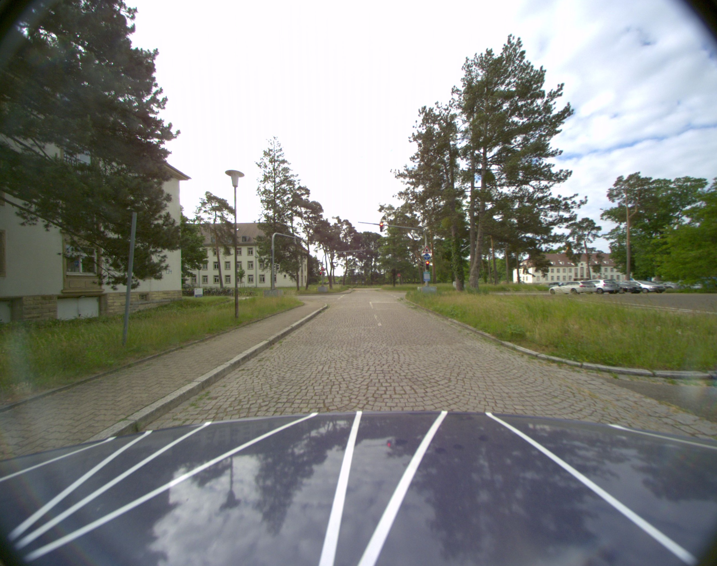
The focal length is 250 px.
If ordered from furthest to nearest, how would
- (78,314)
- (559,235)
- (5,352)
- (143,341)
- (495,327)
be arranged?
1. (559,235)
2. (78,314)
3. (495,327)
4. (143,341)
5. (5,352)

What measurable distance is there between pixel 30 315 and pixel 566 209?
3442 centimetres

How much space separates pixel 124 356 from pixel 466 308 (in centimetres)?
1011

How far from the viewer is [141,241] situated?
10941 mm

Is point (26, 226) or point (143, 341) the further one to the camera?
point (26, 226)

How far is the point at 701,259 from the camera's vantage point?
21.9 m

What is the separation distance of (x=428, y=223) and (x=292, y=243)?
767 inches

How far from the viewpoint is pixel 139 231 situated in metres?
10.2

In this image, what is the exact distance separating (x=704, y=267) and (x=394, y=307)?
103 ft

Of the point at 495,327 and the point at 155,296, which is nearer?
the point at 495,327

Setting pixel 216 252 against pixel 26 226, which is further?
pixel 216 252

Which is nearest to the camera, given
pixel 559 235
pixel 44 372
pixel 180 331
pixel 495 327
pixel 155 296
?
pixel 44 372

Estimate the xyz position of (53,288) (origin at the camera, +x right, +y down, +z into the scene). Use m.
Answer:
(-17.24, 0.14, 14.19)

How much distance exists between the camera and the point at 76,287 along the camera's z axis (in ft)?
50.0

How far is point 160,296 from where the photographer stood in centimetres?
2155

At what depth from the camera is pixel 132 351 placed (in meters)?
5.29

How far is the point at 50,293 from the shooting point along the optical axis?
14006mm

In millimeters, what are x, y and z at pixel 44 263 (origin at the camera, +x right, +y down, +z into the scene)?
(-17248, -1213, 13782)

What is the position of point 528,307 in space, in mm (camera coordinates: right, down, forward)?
(5921, 774, 8849)

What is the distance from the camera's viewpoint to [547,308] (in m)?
8.21

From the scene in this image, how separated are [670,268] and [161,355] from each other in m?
42.2

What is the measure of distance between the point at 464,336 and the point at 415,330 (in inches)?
62.3

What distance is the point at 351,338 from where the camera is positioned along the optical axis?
7.66 m
